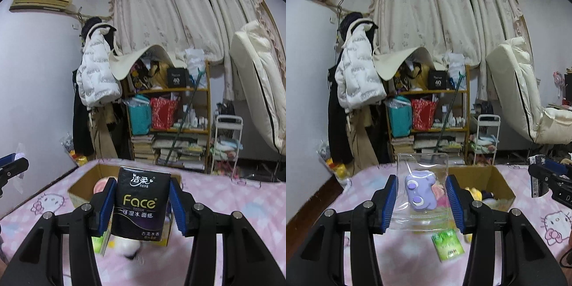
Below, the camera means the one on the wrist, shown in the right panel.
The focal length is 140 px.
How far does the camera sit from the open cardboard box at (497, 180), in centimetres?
Somewhere near 34.7 cm.
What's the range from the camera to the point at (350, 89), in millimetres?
Roughly 689 mm.
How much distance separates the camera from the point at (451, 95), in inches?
Its depth is about 50.6 in.
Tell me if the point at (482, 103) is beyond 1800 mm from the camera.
no
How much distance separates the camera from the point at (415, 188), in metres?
Close to 0.110 m.
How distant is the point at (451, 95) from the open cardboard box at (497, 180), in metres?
Best guess: 1.106 m.
